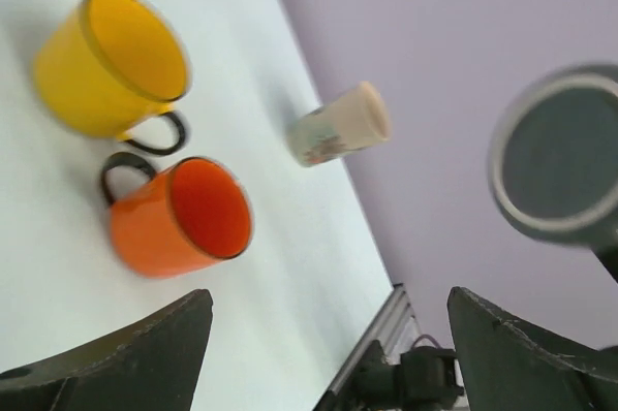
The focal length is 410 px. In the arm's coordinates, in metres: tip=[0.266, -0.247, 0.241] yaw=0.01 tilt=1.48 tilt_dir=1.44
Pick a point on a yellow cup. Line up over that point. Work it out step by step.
Yellow cup: pixel (111, 69)
Where the gripper would land: (31, 376)
Error right in the image ~ -0.050 m (as if seen from straight overhead; perspective puts the point's pixel right of the landing spot)
Error up in the image ~ 0.193 m
Image right, in the arm's axes = (cos(yaw), sin(yaw)) = (cos(0.01), sin(0.01)) = (1.000, 0.010)
Image up, in the arm's axes = (-sin(yaw), cos(yaw)) = (-0.010, 1.000)
Move = error right * image right + error up * image up = -0.050 * (1.000, 0.010) + 0.193 * (-0.010, 1.000) = (-0.052, 0.193) m
Goal = tip + move = (0.266, -0.247) + (-0.052, 0.193) = (0.214, -0.054) m
Distance to move = sqrt((-0.052)**2 + 0.193**2) = 0.200 m
Lined up already (within 0.02 m)? 0.200 >= 0.02, so no
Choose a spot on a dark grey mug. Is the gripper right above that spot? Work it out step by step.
Dark grey mug: pixel (575, 153)
Where the gripper would land: (31, 376)
Error right in the image ~ 0.053 m
Error up in the image ~ 0.063 m
Image right, in the arm's axes = (cos(yaw), sin(yaw)) = (cos(0.01), sin(0.01)) = (1.000, 0.010)
Image up, in the arm's axes = (-sin(yaw), cos(yaw)) = (-0.010, 1.000)
Move = error right * image right + error up * image up = 0.053 * (1.000, 0.010) + 0.063 * (-0.010, 1.000) = (0.052, 0.064) m
Goal = tip + move = (0.266, -0.247) + (0.052, 0.064) = (0.318, -0.183) m
Distance to move = sqrt(0.052**2 + 0.064**2) = 0.082 m
Lined up (within 0.02 m)? 0.082 >= 0.02, so no
